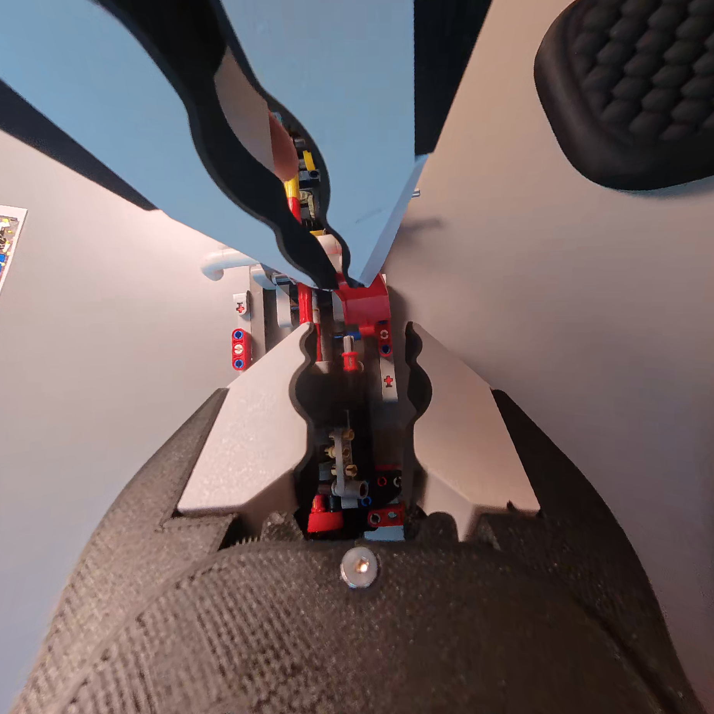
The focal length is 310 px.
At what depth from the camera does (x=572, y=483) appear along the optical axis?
0.220ft

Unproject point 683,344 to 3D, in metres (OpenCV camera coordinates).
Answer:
(0.179, -0.007, 0.166)

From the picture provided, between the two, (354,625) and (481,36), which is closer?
(354,625)

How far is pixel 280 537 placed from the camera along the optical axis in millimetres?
58

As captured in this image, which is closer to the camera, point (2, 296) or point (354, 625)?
point (354, 625)

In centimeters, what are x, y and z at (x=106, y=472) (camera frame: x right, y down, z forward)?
(-15.1, 6.9, 19.1)

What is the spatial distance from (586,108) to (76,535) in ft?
1.26

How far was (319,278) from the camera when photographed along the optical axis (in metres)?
0.10

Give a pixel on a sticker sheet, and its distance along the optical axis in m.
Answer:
(4, 257), 0.216 m

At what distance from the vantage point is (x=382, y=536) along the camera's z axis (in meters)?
0.17

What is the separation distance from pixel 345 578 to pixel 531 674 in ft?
0.09

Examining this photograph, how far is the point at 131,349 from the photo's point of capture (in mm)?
200

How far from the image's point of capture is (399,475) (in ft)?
0.52

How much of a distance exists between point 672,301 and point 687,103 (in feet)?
0.34

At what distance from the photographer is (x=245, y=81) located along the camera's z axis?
0.09 metres

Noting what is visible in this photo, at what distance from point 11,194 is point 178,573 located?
0.31 m

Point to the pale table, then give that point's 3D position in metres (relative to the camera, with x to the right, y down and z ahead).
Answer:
[552, 345], at (0.111, -0.007, 0.174)

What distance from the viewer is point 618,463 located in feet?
0.54

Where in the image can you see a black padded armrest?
[641,76]

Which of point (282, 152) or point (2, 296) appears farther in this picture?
point (2, 296)
